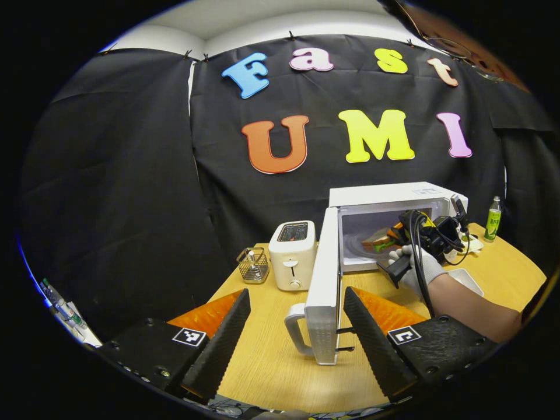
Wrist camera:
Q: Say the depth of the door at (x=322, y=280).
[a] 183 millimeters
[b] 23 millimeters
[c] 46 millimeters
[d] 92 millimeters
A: a
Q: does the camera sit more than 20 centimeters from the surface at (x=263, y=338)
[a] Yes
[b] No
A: a
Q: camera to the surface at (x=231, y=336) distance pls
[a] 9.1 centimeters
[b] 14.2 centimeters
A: a
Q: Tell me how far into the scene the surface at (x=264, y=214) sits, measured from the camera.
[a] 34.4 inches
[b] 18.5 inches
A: a
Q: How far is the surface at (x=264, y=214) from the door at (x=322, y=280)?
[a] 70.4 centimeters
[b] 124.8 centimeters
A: a
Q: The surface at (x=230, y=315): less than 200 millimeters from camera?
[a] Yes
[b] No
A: a
